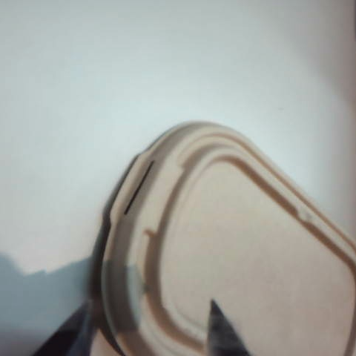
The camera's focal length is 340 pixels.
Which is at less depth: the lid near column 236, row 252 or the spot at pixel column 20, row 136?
the spot at pixel column 20, row 136
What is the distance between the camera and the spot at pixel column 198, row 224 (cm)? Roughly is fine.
Around 15 cm.
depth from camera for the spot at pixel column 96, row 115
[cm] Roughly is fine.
Approximately 14 cm.
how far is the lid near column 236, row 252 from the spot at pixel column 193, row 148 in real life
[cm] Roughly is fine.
5 cm
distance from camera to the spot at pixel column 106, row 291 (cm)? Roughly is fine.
Around 13 cm.
